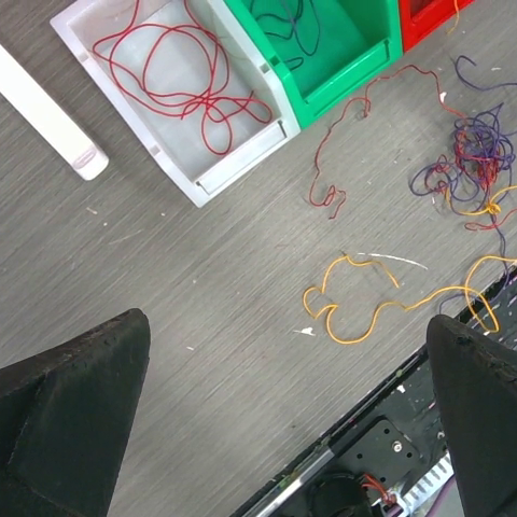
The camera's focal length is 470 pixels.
Determine the axial distance between the fingertips and the white plastic bin @ column 204, row 172. 24.6 centimetres
Determine whether the green plastic bin @ column 349, row 47 is within 18 centimetres of the end-effector fingertips. (yes/no) no
Horizontal alignment with the white plastic bin @ column 204, row 172 requires moving which way, left or right? left
